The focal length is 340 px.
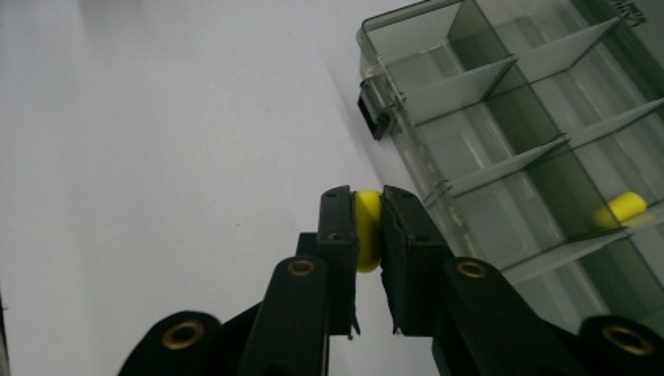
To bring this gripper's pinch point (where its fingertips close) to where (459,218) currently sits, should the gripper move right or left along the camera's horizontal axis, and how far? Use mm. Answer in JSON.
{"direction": "right", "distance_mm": 47}

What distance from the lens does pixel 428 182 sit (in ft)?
0.550

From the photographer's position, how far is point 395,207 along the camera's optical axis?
82 millimetres

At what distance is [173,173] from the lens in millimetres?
203

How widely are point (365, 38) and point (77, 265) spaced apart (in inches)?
7.91

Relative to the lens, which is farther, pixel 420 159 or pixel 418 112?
pixel 418 112

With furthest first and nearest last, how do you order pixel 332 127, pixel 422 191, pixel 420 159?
1. pixel 332 127
2. pixel 422 191
3. pixel 420 159

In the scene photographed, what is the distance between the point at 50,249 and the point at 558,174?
27.8cm

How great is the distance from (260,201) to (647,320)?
19.4 cm

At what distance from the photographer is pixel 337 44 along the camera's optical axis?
226mm

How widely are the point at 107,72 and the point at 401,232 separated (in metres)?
0.240

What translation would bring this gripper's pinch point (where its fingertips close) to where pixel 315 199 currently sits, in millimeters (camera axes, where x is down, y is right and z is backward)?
(0, -18, -83)

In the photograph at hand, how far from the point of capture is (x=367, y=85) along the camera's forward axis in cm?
18.0

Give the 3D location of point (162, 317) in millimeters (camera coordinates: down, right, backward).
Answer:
(69, -90, -179)

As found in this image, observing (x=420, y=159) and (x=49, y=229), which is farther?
(x=49, y=229)

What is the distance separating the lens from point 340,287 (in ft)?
0.231

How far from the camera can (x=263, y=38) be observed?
0.753ft

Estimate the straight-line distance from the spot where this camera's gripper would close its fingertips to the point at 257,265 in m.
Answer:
0.095

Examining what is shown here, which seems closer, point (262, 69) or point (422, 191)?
point (422, 191)

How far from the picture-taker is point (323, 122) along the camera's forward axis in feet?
0.687

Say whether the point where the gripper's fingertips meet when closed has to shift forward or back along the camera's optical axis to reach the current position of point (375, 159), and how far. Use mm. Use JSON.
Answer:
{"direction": "forward", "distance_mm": 89}

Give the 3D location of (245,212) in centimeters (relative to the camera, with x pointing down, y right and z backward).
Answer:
(1.4, -4.9, -19.5)

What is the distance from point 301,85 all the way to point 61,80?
16.0 cm

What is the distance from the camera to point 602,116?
8.05 inches

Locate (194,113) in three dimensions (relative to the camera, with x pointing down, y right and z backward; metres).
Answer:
(-0.047, -0.086, -0.214)

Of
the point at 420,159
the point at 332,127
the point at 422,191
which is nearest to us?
the point at 420,159

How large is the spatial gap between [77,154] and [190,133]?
71 mm
